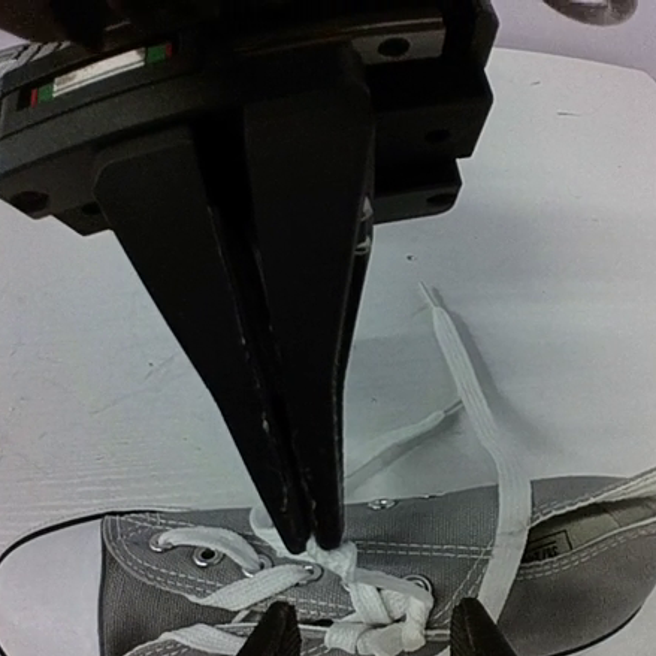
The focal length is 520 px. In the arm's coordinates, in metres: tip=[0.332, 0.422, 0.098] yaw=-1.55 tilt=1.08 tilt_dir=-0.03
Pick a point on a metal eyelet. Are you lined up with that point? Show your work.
Metal eyelet: pixel (205, 556)
Where the gripper would land, going straight down: (369, 634)
Offset right in the picture ≈ -0.051 m
Offset up in the picture ≈ 0.023 m
Picture right, in the arm's axes = (cos(yaw), sin(yaw)) = (cos(-1.55), sin(-1.55)) = (0.021, -1.000)
Picture up, in the arm's axes = (-sin(yaw), cos(yaw)) = (1.000, 0.021)
Move = offset right × picture right + offset up × picture up = -0.051 × (0.021, -1.000) + 0.023 × (1.000, 0.021) = (0.022, 0.051) m
Target = tip + move = (0.332, 0.422) + (0.022, 0.051) = (0.354, 0.473) m
Distance to move = √(0.022² + 0.051²) = 0.056 m
Lined up (within 0.02 m)? 0.056 ≥ 0.02, so no
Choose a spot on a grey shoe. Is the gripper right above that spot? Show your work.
Grey shoe: pixel (96, 598)
Where the gripper would land, going straight down: (369, 634)
Offset right in the picture ≈ -0.085 m
Offset up in the picture ≈ 0.004 m
Picture right, in the arm's axes = (cos(yaw), sin(yaw)) = (cos(-1.55), sin(-1.55)) = (0.021, -1.000)
Picture up, in the arm's axes = (-sin(yaw), cos(yaw)) = (1.000, 0.021)
Move = offset right × picture right + offset up × picture up = -0.085 × (0.021, -1.000) + 0.004 × (1.000, 0.021) = (0.002, 0.085) m
Target = tip + move = (0.332, 0.422) + (0.002, 0.085) = (0.334, 0.507) m
Distance to move = √(0.002² + 0.085²) = 0.085 m
Lined up (within 0.02 m)? 0.085 ≥ 0.02, so no
